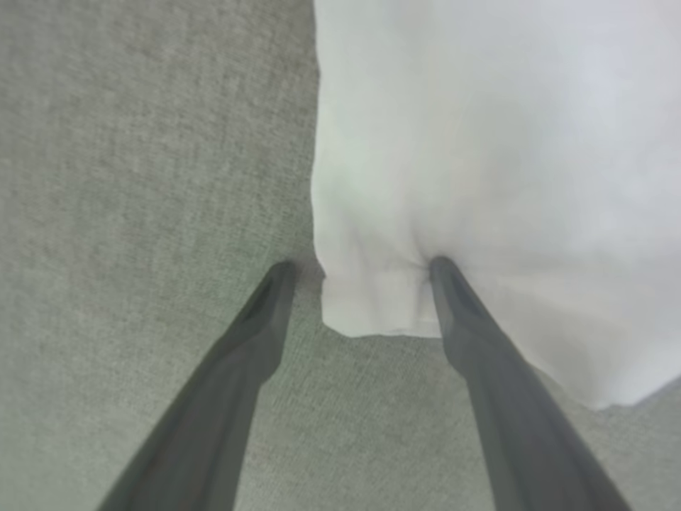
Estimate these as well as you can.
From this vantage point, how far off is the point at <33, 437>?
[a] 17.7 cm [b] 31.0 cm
a
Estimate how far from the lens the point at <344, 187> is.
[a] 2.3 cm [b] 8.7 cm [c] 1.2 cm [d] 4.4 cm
b
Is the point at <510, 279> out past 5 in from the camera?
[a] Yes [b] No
b
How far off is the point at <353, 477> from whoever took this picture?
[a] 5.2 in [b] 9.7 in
a
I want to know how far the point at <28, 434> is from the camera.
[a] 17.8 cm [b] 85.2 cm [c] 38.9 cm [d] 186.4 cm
a
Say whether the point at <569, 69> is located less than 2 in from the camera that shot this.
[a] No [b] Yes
a
